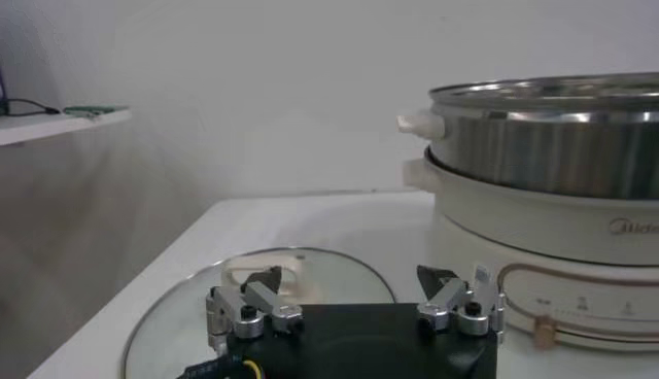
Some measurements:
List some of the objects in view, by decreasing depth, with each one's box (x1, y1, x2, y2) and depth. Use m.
1. white wall shelf: [0, 109, 131, 146]; 0.410 m
2. glass pot lid: [122, 247, 395, 379]; 0.354 m
3. white electric cooker: [398, 74, 659, 351]; 0.259 m
4. stainless steel steamer pot: [408, 73, 659, 200]; 0.234 m

